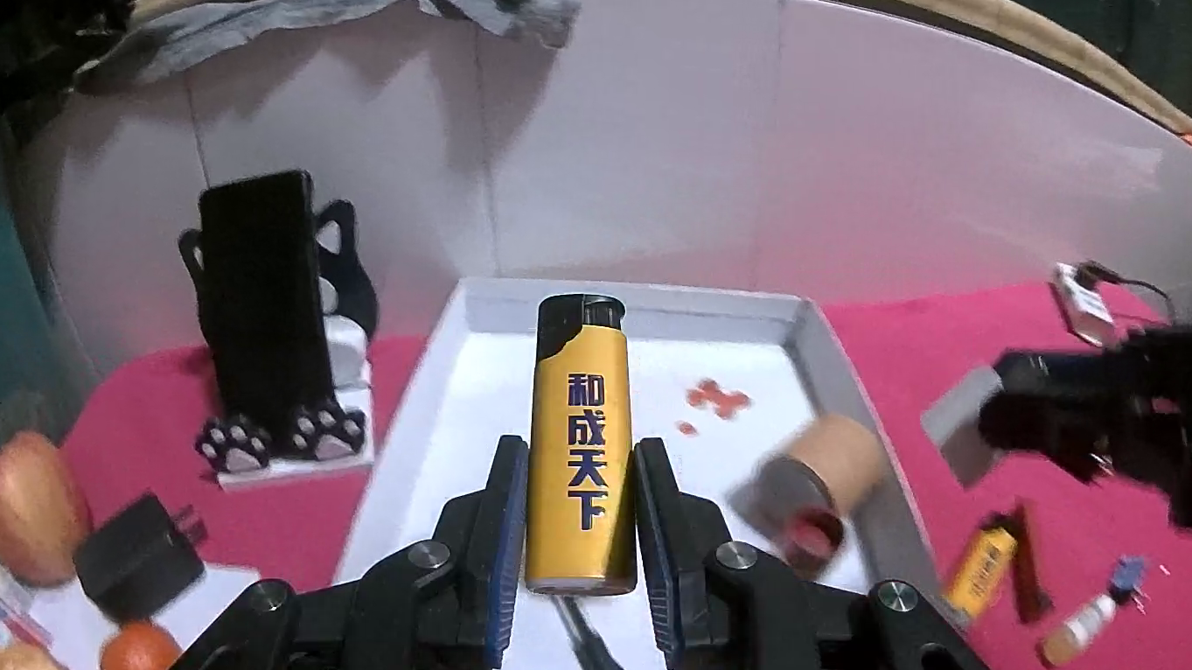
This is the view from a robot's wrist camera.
Give me the width of the yellow lighter seen at (582, 550), please. I need it in cm. Just the number. Answer: 2
Tell me the distance from the camera to the yellow lighter seen at (582, 550). I need it in cm. Just the number. Answer: 10
